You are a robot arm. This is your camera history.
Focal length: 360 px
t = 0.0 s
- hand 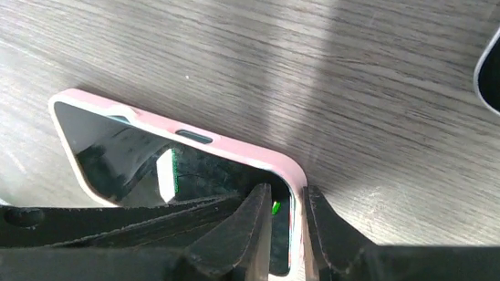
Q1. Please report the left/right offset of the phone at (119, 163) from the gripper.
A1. left 87 mm

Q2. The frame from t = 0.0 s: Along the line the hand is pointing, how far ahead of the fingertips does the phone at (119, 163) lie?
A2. 30 mm

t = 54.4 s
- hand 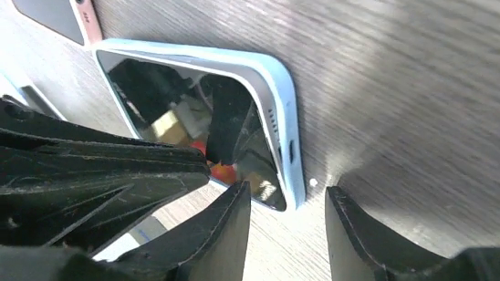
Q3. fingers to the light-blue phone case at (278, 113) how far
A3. 35 mm

